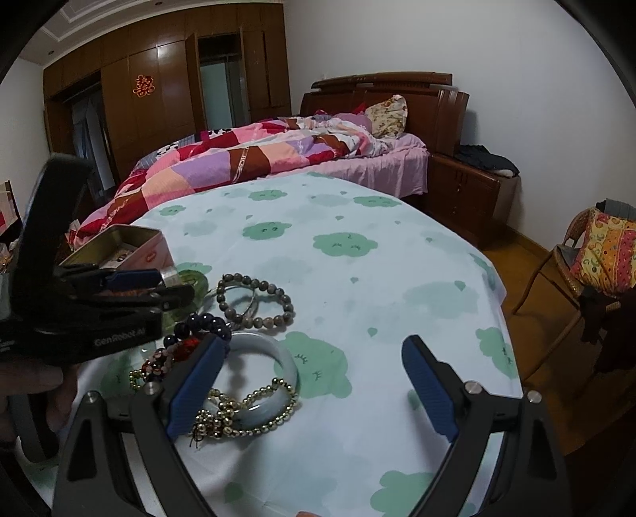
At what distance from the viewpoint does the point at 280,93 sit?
113.20 inches

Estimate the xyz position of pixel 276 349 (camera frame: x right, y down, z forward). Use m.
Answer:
(-0.024, 0.057, 0.170)

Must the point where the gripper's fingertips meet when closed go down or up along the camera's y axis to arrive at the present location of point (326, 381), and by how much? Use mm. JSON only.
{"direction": "down", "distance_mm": 35}

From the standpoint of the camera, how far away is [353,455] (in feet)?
0.339

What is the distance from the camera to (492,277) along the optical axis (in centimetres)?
22.8

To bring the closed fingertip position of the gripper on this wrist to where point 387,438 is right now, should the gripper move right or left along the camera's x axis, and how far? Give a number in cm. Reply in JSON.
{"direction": "right", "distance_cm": 4.2}

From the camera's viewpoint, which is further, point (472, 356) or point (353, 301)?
point (353, 301)

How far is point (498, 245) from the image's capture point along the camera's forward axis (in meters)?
1.252

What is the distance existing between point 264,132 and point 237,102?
101.73 inches

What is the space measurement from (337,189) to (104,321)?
378mm

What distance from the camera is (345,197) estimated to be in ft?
1.207

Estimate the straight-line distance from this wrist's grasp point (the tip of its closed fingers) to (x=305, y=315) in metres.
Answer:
0.069

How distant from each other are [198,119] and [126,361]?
10.973ft

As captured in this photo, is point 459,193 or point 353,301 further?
point 459,193

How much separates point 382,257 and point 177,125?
3446 mm

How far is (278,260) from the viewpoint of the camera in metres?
0.261

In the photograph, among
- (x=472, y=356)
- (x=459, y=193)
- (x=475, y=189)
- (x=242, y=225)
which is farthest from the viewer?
(x=459, y=193)

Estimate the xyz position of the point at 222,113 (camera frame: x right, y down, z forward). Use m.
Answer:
(-1.463, -2.609, 3.229)

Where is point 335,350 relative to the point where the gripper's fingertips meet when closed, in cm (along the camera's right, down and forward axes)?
(1.6, 2.0, 3.7)

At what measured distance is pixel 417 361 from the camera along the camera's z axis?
92 mm

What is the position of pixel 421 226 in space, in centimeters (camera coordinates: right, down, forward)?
(13.9, -5.7, 27.9)

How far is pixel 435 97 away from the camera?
1.173 m

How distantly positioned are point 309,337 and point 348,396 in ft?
0.190

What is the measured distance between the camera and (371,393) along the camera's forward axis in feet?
0.440

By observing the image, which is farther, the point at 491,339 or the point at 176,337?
the point at 176,337

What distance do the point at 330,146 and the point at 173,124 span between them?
260.3cm

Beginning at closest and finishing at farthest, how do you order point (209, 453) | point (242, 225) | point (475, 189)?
1. point (209, 453)
2. point (242, 225)
3. point (475, 189)
